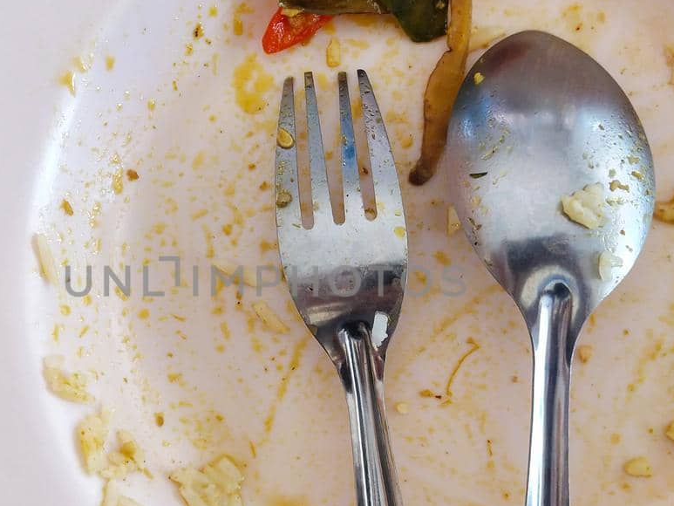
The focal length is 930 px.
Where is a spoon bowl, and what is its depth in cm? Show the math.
Location: (543, 162)
Opposite edges: (518, 34), (582, 321)
Apparent span = sqrt((582 - 518)**2 + (321 - 34)**2) = 294 px
Physical span ~ 6.3 cm
Distance = focal length * physical span / apparent span = 930 * 6.3 / 294 = 19.9 cm
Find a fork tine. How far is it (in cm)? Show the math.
Location: (380, 156)
Opposite edges: (362, 70), (397, 225)
Apparent span = sqrt((397 - 362)**2 + (225 - 70)**2) = 159 px
Physical span ~ 3.5 cm
Distance = focal length * physical span / apparent span = 930 * 3.5 / 159 = 20.5 cm
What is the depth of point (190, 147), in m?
0.21
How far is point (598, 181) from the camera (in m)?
0.20
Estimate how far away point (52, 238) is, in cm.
19.7
